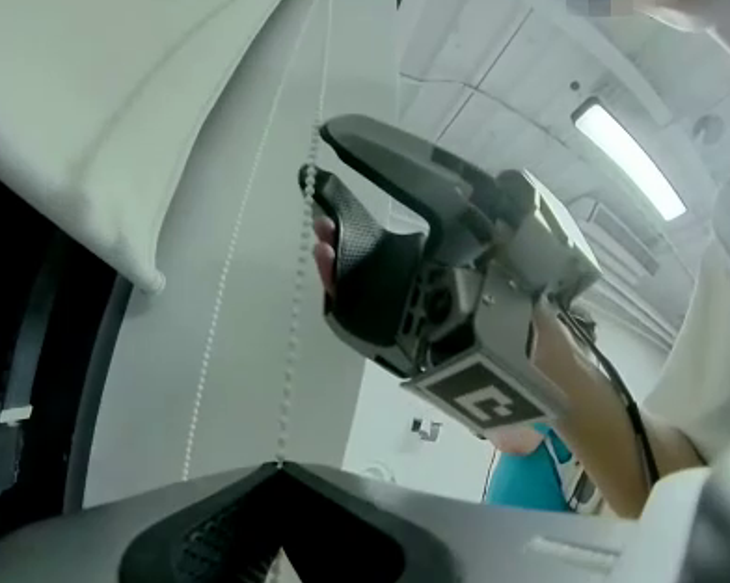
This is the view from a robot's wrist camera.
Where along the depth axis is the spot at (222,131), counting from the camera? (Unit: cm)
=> ~28 cm
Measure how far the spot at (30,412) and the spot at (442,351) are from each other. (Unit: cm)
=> ~29 cm
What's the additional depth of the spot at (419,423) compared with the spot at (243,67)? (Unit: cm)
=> ~163 cm
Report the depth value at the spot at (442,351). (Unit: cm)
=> ~14 cm
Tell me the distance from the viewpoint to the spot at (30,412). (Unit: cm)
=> ~10 cm
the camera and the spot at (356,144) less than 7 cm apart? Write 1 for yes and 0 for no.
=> 0
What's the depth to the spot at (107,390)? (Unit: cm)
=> ~16 cm
